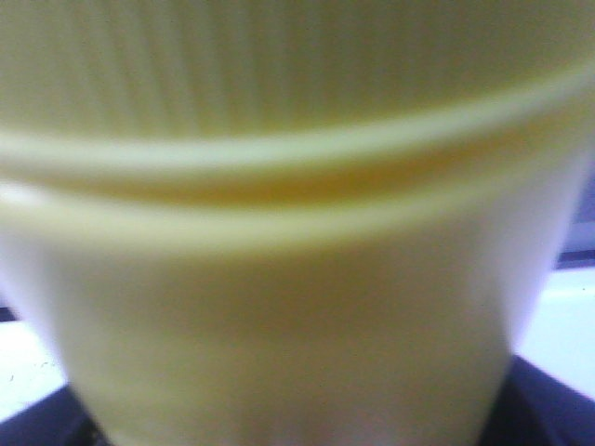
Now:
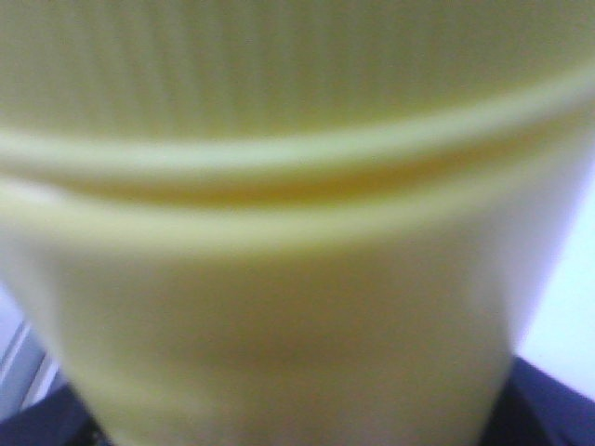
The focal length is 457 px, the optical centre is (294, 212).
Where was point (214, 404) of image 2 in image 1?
on the gripper
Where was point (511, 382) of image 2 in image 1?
on the gripper
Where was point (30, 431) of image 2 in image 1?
on the gripper
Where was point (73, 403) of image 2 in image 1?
on the gripper
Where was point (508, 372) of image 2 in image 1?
on the gripper
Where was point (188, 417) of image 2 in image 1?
on the gripper
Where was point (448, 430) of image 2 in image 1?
on the gripper
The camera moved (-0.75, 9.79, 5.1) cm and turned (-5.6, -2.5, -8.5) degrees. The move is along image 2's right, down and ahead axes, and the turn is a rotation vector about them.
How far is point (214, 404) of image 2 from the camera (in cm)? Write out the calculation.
Same point in image 1: it moves with the camera, so can't triangulate
Depth: about 7.2 cm
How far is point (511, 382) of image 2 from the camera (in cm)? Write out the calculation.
Same point in image 1: it moves with the camera, so can't triangulate
Depth: about 8.9 cm
